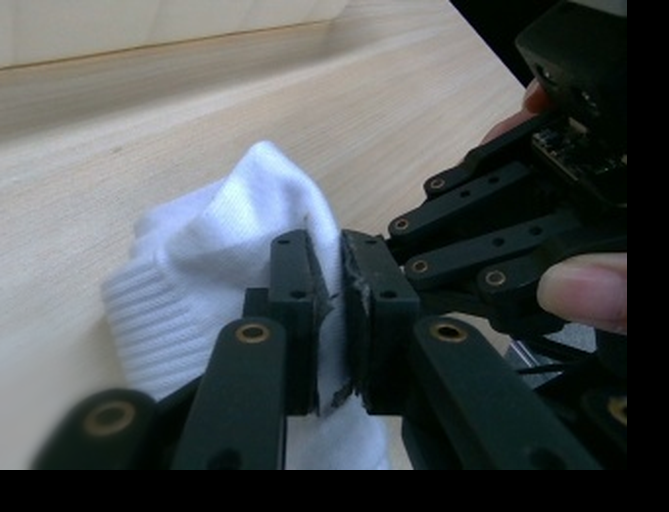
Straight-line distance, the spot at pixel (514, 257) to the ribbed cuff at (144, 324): 100 mm.
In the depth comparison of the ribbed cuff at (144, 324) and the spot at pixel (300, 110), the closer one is the ribbed cuff at (144, 324).
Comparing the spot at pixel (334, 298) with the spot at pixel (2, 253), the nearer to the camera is the spot at pixel (334, 298).
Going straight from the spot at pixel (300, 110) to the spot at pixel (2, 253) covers 162 mm.
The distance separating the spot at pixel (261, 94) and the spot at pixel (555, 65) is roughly 149 mm.
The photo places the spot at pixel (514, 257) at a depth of 123 mm.
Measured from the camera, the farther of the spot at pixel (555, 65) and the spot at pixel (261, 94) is the spot at pixel (261, 94).
